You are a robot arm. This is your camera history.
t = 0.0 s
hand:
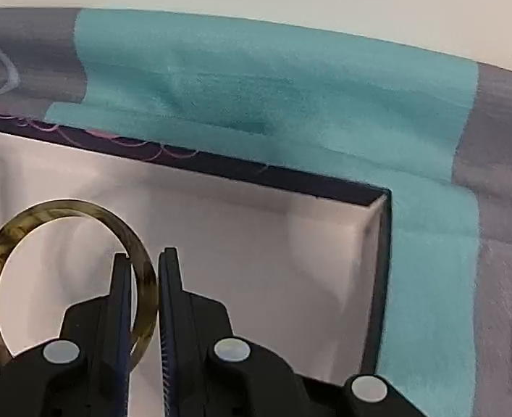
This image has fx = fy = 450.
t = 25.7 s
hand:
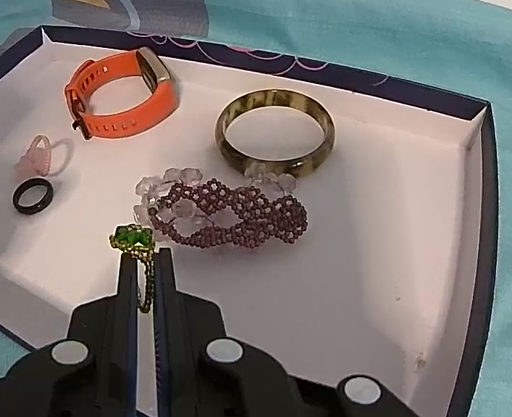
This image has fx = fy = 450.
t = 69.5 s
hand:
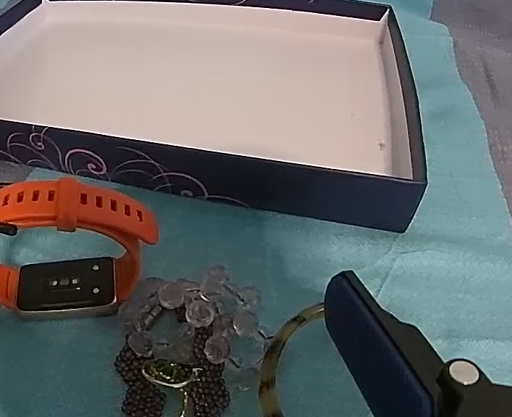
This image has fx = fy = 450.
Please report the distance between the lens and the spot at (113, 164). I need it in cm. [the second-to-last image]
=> 22cm.
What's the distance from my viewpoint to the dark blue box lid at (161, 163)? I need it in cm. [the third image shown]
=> 19cm.
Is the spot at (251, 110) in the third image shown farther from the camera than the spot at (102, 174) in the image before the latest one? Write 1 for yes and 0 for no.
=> 1
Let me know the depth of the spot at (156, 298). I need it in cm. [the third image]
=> 16cm.
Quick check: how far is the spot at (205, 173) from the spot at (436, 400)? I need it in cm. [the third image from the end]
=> 15cm.
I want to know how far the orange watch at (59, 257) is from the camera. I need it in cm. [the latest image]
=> 18cm.
